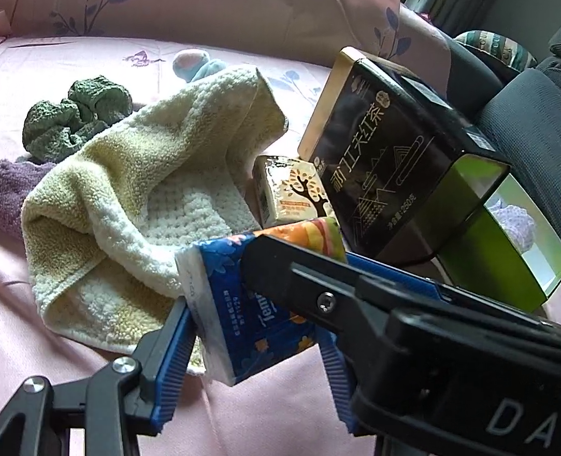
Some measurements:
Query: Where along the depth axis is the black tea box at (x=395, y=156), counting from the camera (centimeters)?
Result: 19.9 centimeters
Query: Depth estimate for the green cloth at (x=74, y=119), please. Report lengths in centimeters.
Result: 21.1 centimeters
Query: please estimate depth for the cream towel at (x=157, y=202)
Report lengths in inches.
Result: 7.0 inches
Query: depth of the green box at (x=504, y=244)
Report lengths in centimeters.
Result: 21.8 centimeters
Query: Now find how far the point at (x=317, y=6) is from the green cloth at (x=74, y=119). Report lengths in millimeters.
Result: 528 millimeters
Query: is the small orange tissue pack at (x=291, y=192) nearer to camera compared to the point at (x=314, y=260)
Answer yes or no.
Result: No
